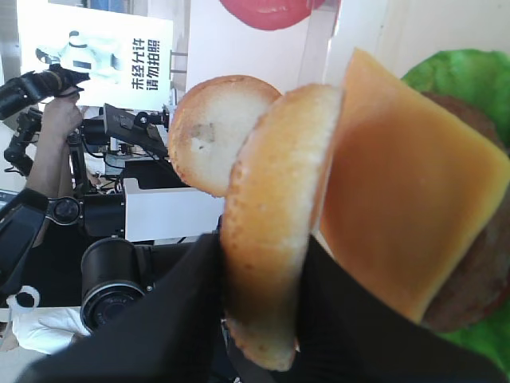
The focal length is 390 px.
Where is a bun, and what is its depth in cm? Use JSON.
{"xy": [218, 112], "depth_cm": 27.3}
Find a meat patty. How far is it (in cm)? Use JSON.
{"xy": [479, 281], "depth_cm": 11.6}
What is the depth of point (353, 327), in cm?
6.9
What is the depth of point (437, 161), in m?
0.121
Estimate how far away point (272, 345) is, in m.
0.108
